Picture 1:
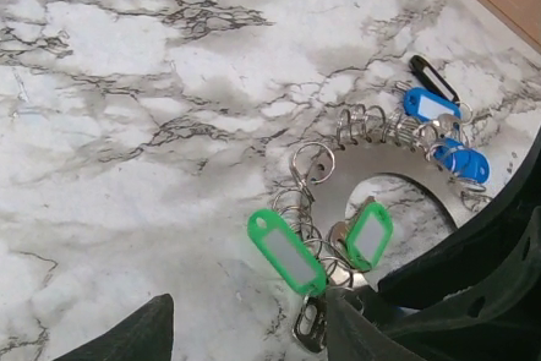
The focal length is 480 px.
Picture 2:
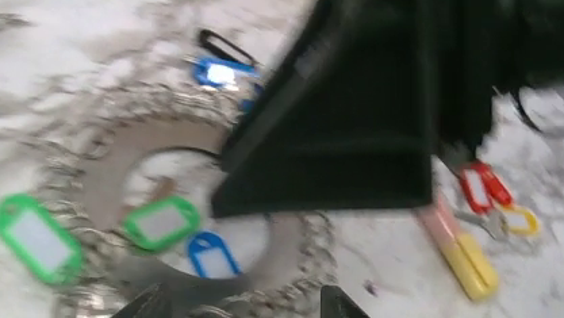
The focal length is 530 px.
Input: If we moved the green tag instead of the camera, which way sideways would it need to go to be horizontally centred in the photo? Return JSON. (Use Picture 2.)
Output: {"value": "right"}
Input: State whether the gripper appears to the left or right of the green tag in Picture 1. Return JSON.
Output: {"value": "left"}
